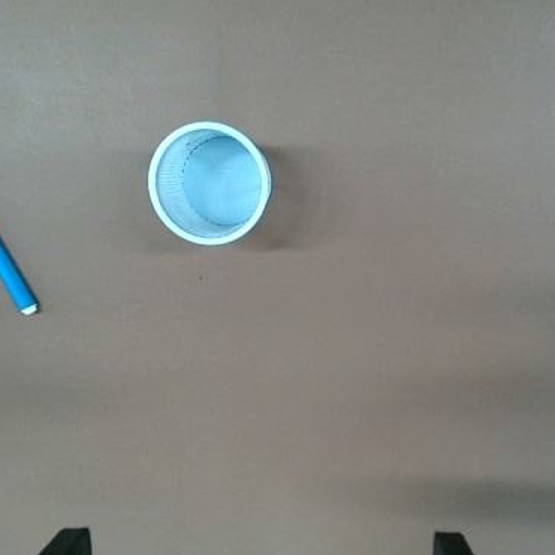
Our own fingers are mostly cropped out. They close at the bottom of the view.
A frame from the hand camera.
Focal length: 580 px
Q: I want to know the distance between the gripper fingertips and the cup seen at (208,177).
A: About 417 mm.
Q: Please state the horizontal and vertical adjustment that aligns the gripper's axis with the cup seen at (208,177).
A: Left 74 mm, then up 160 mm.
